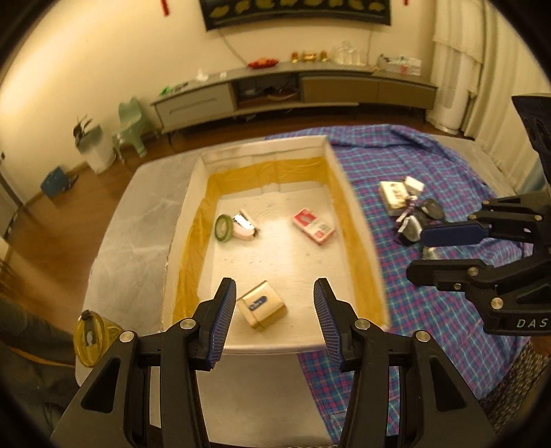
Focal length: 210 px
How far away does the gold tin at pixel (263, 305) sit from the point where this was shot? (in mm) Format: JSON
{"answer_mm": 250}
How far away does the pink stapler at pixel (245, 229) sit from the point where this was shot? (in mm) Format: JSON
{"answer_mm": 353}
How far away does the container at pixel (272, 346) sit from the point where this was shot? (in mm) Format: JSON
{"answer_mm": 159}
